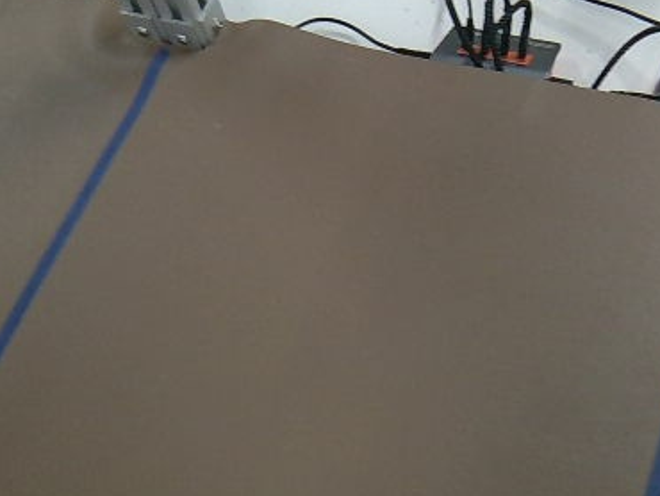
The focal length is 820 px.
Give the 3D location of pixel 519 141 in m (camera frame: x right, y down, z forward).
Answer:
(0.118, -0.066, 0.513)

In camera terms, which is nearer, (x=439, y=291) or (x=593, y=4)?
(x=439, y=291)

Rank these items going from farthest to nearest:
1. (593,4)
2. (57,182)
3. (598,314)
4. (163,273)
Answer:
(593,4) → (57,182) → (163,273) → (598,314)

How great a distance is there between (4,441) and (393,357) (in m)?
0.23

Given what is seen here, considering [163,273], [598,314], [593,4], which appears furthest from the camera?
[593,4]

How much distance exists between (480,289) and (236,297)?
14.5cm

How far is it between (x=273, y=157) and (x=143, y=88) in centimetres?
11.4

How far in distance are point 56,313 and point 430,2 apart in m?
0.40

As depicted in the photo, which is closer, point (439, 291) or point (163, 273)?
point (439, 291)

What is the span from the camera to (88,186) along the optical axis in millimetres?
551

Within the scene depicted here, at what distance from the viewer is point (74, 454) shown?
465mm

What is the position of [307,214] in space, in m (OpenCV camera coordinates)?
(-0.014, -0.020, 0.513)

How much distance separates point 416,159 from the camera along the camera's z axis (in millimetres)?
519

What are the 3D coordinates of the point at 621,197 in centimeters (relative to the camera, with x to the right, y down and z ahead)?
(17.3, -3.0, 48.3)

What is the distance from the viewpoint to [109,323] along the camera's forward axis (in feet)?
1.64

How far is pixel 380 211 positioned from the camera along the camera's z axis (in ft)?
1.66

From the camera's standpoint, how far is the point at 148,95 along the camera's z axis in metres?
0.58

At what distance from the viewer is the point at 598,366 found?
438mm

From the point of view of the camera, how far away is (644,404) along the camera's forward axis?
16.70 inches

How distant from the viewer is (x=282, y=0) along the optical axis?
738 mm

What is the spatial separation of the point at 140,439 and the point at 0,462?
82 mm

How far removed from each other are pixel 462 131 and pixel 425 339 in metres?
0.14

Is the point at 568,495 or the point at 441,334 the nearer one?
the point at 568,495
